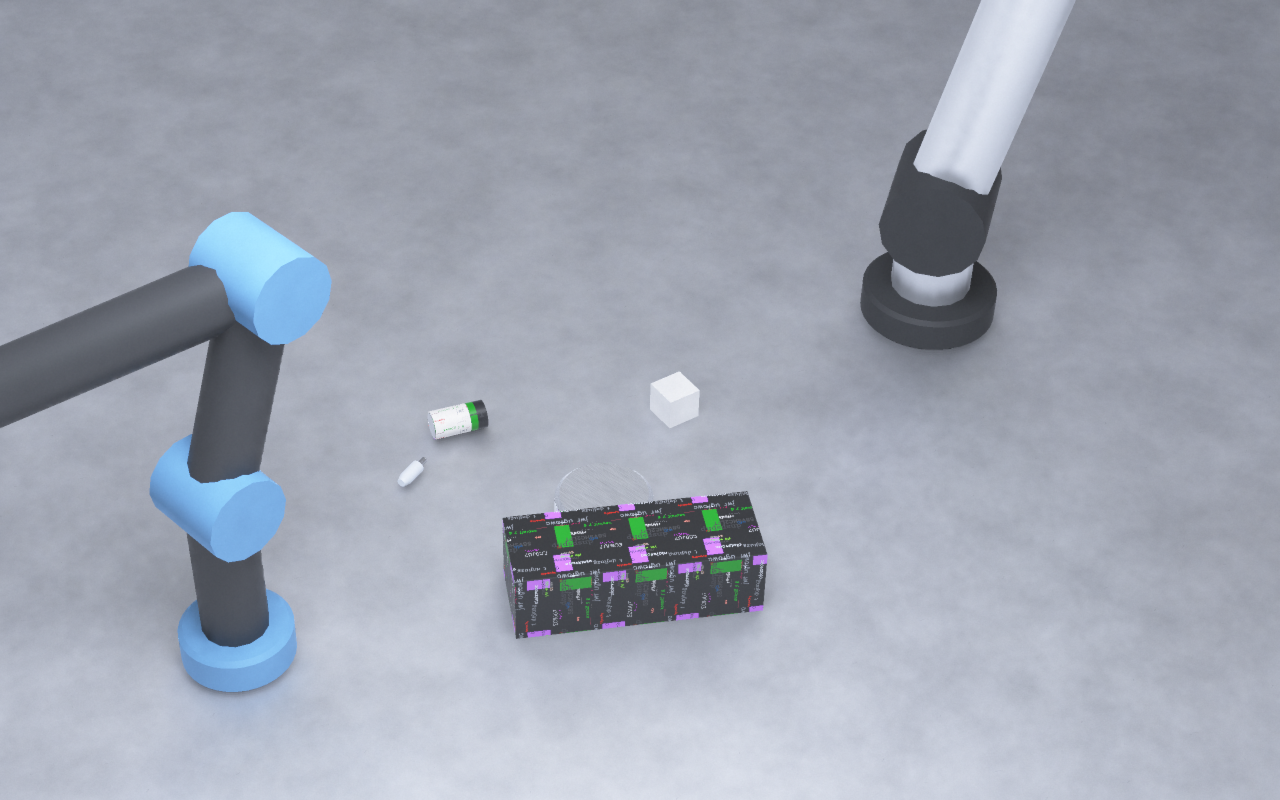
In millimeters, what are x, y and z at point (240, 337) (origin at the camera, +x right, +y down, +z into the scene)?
(-287, -45, 1557)

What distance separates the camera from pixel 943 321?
2.05m

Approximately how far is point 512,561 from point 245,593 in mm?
215

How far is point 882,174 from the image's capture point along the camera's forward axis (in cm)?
229.7

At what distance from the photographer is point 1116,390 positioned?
2.03 m

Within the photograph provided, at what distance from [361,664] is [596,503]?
246 millimetres

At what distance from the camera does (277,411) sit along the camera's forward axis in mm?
1985

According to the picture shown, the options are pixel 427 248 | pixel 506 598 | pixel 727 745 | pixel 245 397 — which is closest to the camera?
pixel 245 397

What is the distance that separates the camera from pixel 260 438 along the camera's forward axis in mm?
1610

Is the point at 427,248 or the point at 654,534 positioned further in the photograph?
the point at 427,248

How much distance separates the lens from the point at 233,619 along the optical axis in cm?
169.4

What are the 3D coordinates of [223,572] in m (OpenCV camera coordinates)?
(-0.319, 0.132, 1.660)

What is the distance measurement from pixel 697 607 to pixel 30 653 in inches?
21.34

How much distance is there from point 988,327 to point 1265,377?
0.864ft

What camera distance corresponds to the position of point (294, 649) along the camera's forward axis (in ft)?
5.73

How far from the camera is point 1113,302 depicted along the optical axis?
7.009 ft

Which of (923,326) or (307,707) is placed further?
(923,326)
